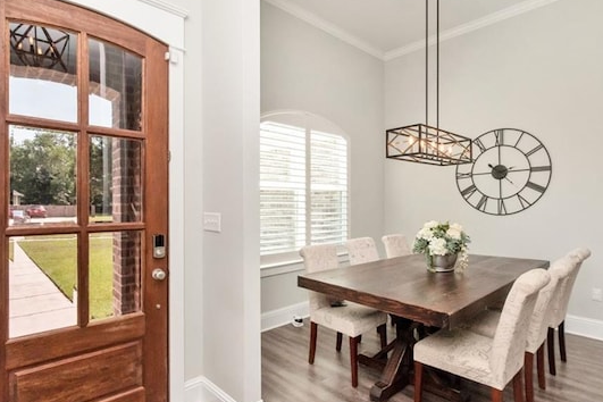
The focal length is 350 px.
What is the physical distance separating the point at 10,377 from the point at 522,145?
4.73 meters

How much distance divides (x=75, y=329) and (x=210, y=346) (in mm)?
786

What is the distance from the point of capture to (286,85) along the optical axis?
4007mm

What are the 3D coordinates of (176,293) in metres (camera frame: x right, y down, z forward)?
(-0.80, 0.59, 2.31)

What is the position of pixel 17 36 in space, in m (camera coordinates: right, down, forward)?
(-1.41, -0.82, 1.77)

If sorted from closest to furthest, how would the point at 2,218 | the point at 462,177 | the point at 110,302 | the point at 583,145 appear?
the point at 2,218 → the point at 110,302 → the point at 583,145 → the point at 462,177

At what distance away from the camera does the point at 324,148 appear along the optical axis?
4493mm

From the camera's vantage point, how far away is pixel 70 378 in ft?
6.37

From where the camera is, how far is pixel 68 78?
1907mm

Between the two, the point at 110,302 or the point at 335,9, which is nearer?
the point at 110,302

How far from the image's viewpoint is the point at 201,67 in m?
2.41

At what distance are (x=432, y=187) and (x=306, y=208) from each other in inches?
71.0

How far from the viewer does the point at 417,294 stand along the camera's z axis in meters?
2.23

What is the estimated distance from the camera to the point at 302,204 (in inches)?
168

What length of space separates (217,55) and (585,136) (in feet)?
12.2

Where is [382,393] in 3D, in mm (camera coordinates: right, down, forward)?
(555, 1313, 2432)

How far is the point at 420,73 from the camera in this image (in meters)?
4.84

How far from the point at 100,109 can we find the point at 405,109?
4120 millimetres

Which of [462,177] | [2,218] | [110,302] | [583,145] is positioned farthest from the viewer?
[462,177]

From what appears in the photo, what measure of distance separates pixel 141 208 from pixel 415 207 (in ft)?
12.4

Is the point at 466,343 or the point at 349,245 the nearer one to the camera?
the point at 466,343

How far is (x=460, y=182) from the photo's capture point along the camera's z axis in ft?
14.6

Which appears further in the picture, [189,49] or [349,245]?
[349,245]
